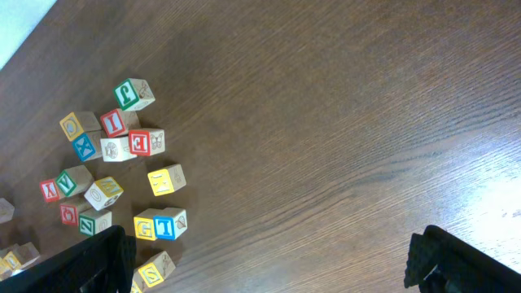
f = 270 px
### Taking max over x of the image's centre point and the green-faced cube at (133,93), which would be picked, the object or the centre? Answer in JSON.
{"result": "the centre"}

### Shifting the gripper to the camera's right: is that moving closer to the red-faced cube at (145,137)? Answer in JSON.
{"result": "no"}

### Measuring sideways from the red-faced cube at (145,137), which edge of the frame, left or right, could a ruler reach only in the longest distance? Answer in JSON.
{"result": "right"}

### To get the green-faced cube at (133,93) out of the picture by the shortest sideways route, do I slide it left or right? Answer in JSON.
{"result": "left"}

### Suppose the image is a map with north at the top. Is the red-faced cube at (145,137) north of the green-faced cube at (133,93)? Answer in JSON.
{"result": "no"}

